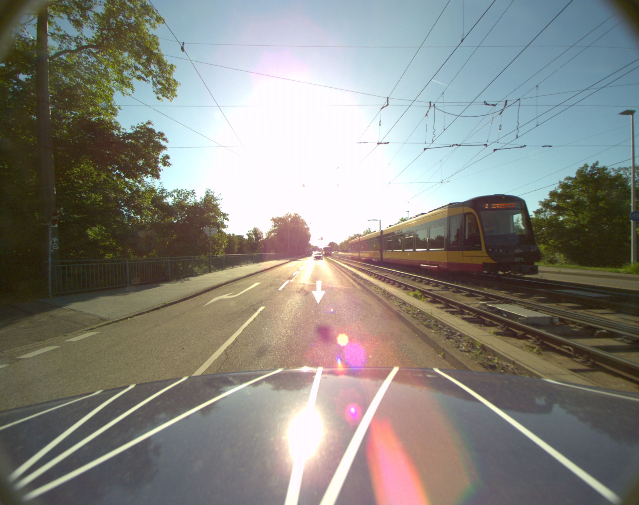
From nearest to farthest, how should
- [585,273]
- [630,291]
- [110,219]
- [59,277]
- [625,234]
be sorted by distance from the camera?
1. [630,291]
2. [59,277]
3. [110,219]
4. [585,273]
5. [625,234]

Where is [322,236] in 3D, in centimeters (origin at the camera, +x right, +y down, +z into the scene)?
(43, -616, 7326)

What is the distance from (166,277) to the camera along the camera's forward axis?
12442mm

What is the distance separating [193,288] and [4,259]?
6.21 metres

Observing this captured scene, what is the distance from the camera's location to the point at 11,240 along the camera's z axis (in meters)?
8.45

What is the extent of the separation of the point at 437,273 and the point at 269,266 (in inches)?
714

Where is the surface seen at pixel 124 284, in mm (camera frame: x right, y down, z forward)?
(-9287, 1391, 10623)

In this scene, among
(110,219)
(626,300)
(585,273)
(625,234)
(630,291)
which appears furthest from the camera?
(625,234)

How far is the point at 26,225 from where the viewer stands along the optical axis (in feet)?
26.4

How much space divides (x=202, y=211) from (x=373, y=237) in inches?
643

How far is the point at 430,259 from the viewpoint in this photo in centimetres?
1186

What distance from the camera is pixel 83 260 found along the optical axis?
35.5 feet

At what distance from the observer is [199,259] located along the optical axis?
1883 centimetres

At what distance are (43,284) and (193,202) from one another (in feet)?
38.0

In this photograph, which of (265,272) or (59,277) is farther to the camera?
(265,272)

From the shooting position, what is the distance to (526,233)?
8.91 meters

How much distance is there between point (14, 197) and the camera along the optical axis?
28.7 feet

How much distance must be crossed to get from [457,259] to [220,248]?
18.4 m

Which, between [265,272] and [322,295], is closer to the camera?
[322,295]

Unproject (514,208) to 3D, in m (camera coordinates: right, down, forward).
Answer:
(6.78, -1.62, 7.86)

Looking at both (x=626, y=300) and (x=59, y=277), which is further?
(x=59, y=277)

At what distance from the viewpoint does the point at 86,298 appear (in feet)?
27.8

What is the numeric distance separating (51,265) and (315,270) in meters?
14.4
